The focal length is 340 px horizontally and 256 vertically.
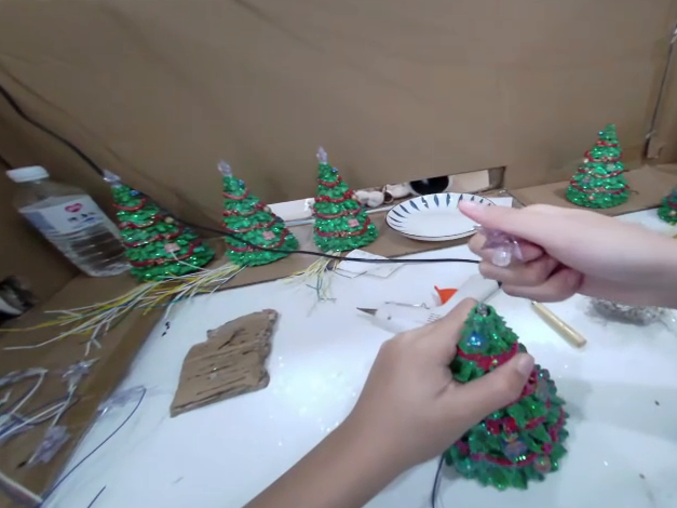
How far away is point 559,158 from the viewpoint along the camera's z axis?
0.527 meters

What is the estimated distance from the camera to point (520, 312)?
1.119 feet

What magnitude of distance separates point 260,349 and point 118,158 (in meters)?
0.433

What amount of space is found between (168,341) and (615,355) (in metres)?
0.467

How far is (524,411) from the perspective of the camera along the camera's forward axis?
0.196 metres

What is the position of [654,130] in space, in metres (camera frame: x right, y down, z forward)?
(0.593, -0.305, 0.475)

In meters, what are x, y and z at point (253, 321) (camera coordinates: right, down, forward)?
(-0.087, 0.096, 0.454)

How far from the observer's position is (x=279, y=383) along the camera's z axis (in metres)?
0.369

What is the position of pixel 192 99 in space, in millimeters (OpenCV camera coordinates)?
(-197, -286, 509)

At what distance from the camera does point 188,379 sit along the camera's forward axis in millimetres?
407

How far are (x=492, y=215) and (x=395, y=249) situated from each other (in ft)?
1.182

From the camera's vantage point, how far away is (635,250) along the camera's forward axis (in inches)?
4.82

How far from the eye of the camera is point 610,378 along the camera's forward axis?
0.259m

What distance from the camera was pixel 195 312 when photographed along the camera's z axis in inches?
20.16

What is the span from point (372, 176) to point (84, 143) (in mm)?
403

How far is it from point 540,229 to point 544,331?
0.232 metres

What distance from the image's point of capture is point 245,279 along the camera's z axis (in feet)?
1.769
